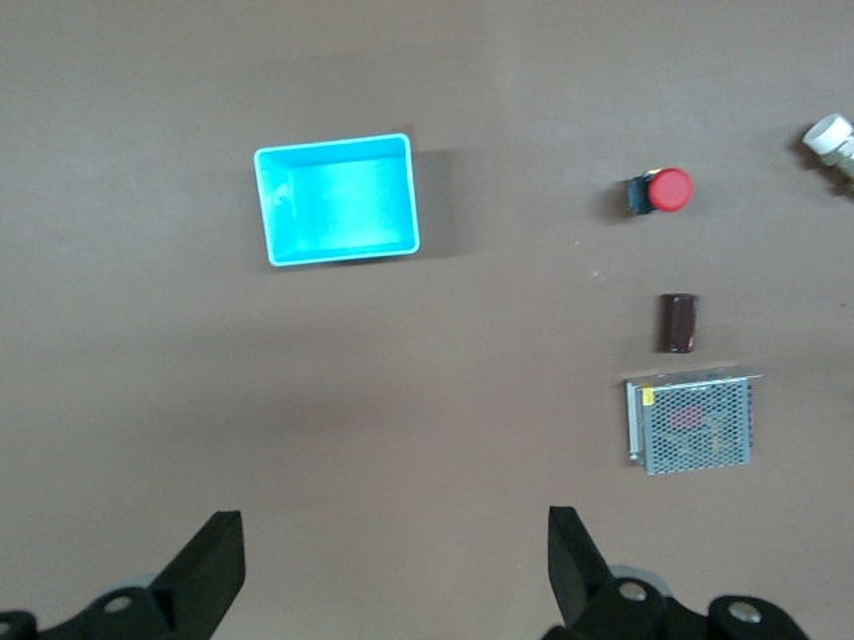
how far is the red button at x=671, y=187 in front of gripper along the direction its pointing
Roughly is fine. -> 32 centimeters from the fingertips.
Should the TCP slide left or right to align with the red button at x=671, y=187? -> right
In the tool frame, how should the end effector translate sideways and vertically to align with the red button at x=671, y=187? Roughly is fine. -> It's 23 centimeters to the right and 16 centimeters up in the gripper's frame.
